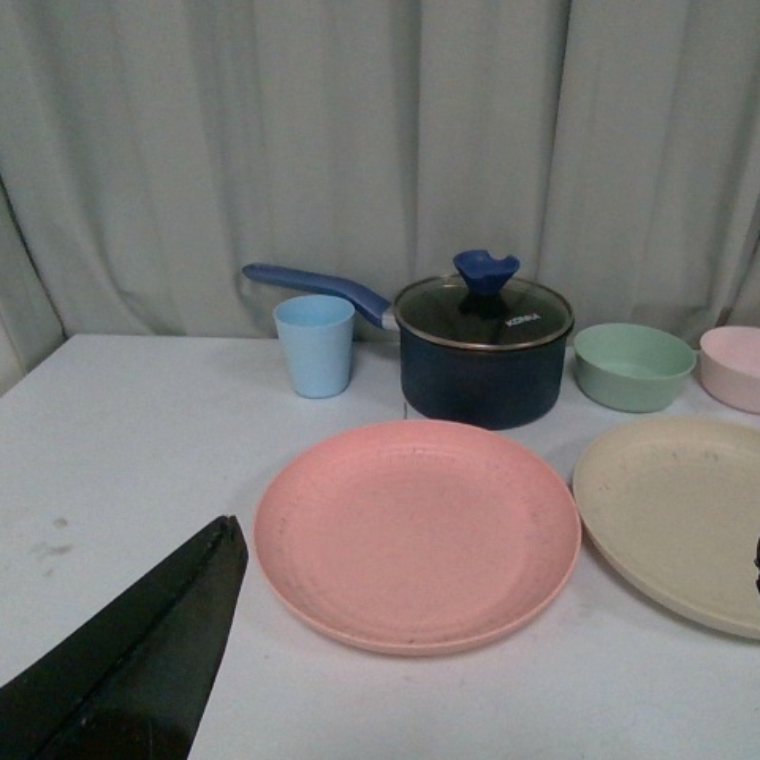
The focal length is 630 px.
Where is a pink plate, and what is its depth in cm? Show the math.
Position in the image: (415, 537)
Endpoints: (254, 538), (580, 538)
Size in pixels = 580 - 254 = 326 px
Real size ≈ 22.2 cm
Depth = focal length × real size / size in pixels = 630 × 22.2 / 326 = 42.9 cm
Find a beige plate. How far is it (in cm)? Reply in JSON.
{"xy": [678, 494], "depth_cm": 50.2}
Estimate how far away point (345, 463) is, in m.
0.519
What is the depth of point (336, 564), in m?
0.439
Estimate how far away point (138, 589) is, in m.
0.080
